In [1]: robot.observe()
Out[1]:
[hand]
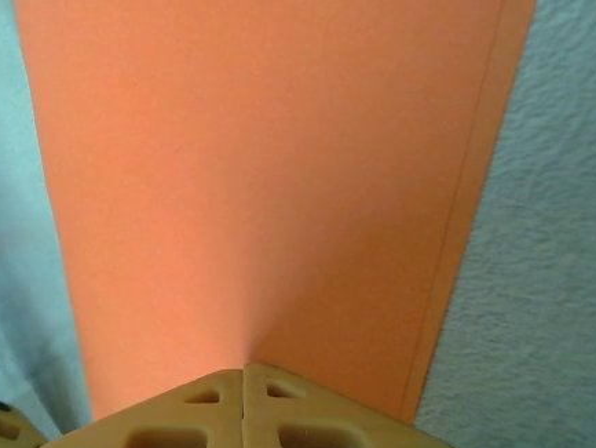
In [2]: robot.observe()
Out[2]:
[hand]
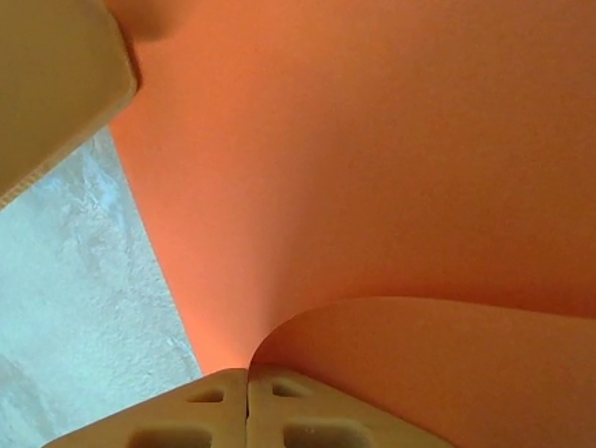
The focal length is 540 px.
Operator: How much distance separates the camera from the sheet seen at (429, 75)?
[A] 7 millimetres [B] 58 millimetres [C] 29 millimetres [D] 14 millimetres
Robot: B
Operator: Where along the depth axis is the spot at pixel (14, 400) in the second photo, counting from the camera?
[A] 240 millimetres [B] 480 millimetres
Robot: A
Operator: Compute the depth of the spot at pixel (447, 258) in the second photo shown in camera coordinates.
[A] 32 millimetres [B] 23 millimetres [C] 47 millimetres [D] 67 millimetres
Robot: D
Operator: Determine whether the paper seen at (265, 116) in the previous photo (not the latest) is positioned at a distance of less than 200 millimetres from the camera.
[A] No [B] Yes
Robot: B
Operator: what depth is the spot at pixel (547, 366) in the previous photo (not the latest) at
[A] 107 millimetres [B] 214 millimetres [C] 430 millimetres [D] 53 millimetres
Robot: D
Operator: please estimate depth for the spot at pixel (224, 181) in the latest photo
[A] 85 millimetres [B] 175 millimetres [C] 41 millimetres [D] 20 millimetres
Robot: A
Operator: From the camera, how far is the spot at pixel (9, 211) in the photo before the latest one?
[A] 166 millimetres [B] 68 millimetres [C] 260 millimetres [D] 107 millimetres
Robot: A
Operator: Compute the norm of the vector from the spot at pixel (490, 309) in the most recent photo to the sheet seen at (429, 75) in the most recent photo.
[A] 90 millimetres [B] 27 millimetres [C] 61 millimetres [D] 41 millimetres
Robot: B
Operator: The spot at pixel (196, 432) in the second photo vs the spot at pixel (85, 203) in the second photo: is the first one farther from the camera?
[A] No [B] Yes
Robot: A
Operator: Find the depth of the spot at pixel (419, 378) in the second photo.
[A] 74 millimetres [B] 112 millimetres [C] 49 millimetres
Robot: A
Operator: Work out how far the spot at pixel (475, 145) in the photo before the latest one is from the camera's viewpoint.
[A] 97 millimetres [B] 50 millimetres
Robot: B
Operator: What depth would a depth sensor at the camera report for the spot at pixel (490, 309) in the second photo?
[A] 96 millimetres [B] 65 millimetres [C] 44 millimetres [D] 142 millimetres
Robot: B
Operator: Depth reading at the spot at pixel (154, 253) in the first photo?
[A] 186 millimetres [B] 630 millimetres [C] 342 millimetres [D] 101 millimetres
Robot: D
